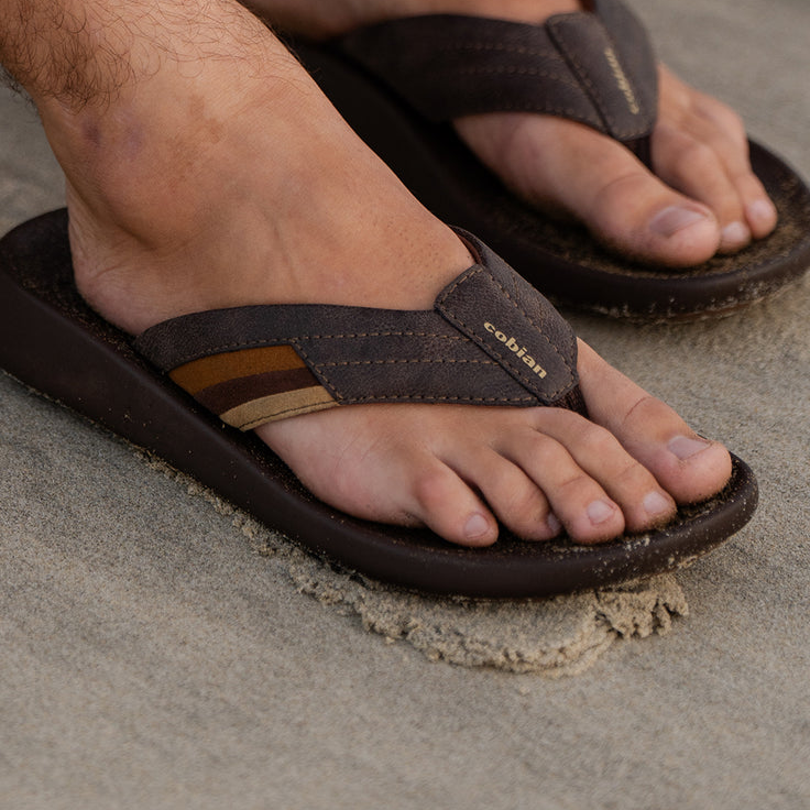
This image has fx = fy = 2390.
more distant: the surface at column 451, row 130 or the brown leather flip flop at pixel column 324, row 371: The surface at column 451, row 130.
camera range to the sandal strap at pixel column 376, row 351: 31.3in.
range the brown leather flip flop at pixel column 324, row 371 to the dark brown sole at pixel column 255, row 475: 1.7in.
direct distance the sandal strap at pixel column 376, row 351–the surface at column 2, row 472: 5.6in.
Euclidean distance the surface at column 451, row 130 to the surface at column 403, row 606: 9.1in.
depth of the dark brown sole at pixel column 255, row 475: 31.7in.
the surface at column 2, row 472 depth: 32.7in.
